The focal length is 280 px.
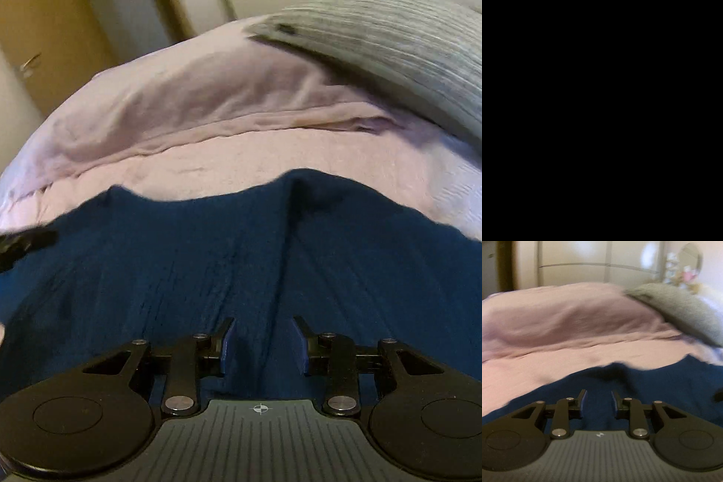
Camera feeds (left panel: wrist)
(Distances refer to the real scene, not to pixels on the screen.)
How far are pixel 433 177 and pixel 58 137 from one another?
1.972ft

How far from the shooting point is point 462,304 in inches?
5.43

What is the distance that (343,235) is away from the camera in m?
0.197

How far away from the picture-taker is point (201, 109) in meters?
0.355

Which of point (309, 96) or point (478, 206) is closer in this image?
point (478, 206)

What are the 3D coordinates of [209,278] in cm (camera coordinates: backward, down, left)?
(-19.3, 2.6, 2.2)

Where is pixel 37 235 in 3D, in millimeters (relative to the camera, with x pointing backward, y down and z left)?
(-225, -9, 206)

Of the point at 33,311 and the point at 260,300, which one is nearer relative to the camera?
the point at 260,300

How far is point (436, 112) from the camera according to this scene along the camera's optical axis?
0.197 meters

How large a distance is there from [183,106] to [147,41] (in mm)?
3203

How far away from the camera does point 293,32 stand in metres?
0.270

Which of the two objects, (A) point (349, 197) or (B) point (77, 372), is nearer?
(B) point (77, 372)

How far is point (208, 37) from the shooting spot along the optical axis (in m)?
0.395

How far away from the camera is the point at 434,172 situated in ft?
0.700

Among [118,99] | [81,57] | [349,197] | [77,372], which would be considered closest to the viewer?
[77,372]

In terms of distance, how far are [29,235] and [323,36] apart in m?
0.380

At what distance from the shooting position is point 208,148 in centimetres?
33.7

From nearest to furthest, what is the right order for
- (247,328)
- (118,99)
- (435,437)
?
(435,437) < (247,328) < (118,99)

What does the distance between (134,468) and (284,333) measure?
0.143 metres

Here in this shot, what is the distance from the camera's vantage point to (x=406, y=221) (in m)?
0.189

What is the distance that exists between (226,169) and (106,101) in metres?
0.290

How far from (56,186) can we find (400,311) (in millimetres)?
575

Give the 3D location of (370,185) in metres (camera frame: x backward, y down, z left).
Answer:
(-0.234, -0.053, -0.119)
